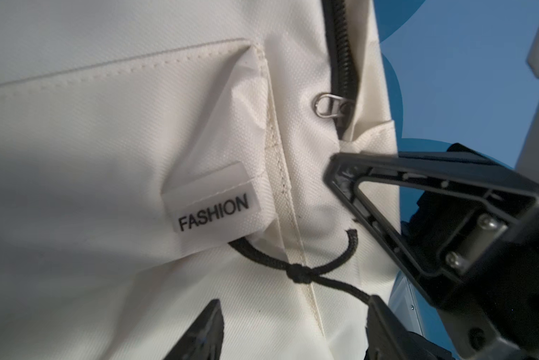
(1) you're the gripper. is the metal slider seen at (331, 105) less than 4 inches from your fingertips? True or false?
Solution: True.
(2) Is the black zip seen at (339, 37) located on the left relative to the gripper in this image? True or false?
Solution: False.
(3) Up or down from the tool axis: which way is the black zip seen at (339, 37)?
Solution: Up.
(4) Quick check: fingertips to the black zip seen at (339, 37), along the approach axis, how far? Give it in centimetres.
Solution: Approximately 4.6 centimetres.
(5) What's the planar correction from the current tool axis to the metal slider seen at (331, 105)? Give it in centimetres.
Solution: Right by 1.5 centimetres and up by 5.9 centimetres.
